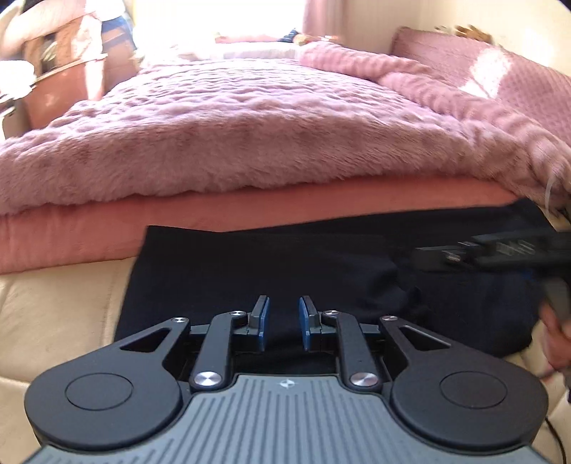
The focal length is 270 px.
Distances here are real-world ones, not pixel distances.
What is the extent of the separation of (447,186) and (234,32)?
7.434 feet

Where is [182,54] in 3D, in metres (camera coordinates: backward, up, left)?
(-1.464, 1.295, 0.735)

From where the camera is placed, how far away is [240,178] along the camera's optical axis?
0.305 metres

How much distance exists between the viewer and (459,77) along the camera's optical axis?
1283 millimetres

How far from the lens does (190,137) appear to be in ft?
0.917

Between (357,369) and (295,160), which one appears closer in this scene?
(357,369)

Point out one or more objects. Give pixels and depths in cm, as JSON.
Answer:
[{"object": "fluffy pink blanket", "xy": [250, 136], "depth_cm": 29.8}]

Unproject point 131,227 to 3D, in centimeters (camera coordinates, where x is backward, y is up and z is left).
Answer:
(-27.6, 1.3, 18.0)

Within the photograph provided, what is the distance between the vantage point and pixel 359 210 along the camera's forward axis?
34.5 cm

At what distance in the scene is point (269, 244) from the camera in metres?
0.273

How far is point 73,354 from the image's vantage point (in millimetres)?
162

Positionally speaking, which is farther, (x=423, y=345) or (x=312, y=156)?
(x=312, y=156)

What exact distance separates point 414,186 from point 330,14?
2.025 meters

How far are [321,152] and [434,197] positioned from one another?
0.226m

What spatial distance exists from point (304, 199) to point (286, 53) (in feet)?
6.191

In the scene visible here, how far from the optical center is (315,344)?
0.326 ft

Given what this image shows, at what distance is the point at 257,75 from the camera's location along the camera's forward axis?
95.3cm

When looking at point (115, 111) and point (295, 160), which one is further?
point (115, 111)
